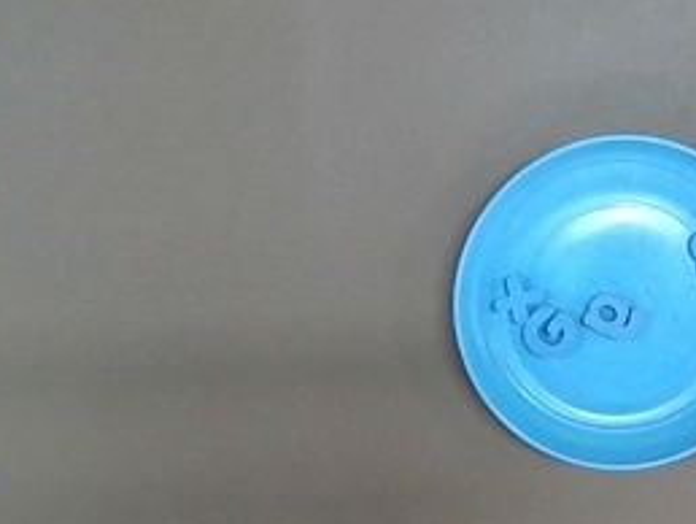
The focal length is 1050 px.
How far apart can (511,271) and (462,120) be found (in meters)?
0.093

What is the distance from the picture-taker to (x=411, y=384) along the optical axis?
64.4cm

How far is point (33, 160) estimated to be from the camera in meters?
0.667

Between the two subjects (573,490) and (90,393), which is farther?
(90,393)

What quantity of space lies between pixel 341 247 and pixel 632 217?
0.575ft

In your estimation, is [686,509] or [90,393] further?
[90,393]

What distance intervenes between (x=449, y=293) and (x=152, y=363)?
0.617ft

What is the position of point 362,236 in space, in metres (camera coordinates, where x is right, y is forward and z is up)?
(0.011, 0.640, 0.014)

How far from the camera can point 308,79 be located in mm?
636

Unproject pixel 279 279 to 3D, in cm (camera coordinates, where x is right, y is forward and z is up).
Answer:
(-3.9, 65.0, -1.2)

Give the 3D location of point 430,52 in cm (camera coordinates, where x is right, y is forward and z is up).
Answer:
(5.0, 62.3, 12.1)

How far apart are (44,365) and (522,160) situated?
319 mm

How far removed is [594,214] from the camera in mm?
610

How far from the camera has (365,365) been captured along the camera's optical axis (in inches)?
25.49

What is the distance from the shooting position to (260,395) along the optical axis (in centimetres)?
66.0

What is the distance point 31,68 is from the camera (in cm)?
66.1

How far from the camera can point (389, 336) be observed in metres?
0.643

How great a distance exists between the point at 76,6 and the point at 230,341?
211mm

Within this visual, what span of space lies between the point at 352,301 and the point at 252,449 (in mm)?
114

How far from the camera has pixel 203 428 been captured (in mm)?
668
